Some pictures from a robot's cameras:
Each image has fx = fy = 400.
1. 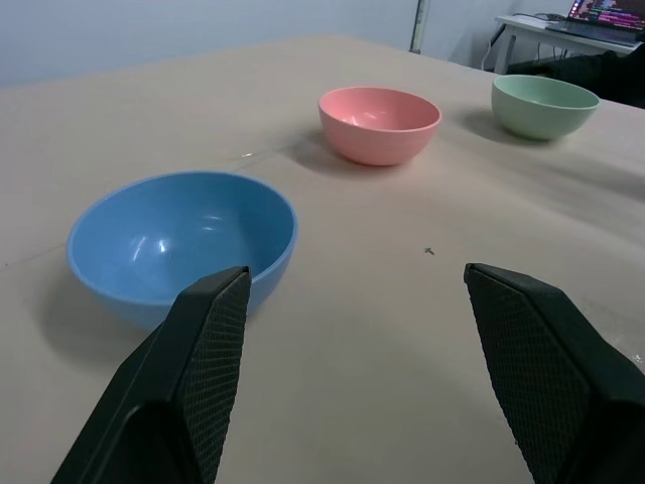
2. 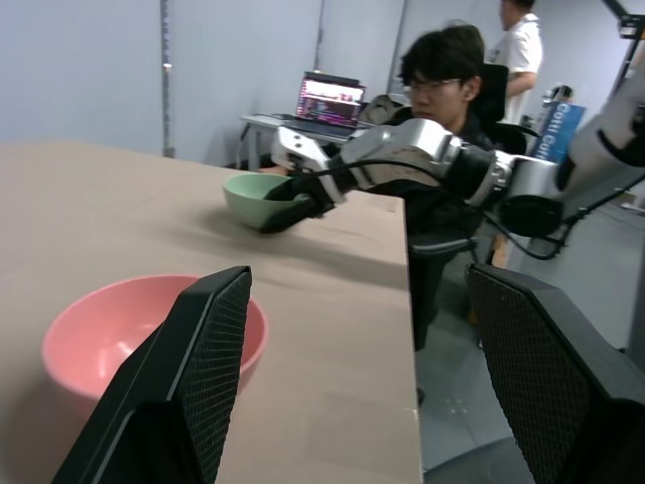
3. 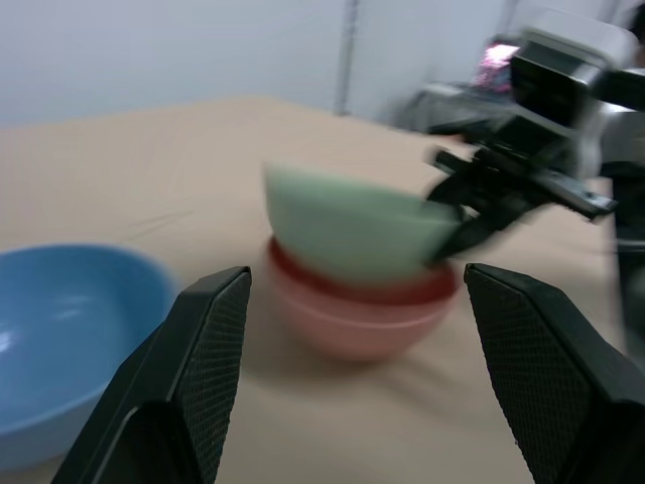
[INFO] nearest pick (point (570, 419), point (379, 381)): point (570, 419)
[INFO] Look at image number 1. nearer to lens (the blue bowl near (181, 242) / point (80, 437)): point (80, 437)
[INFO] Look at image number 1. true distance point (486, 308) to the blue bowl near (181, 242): 236 mm
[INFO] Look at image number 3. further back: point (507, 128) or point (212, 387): point (507, 128)
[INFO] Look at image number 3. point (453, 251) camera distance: 229 mm
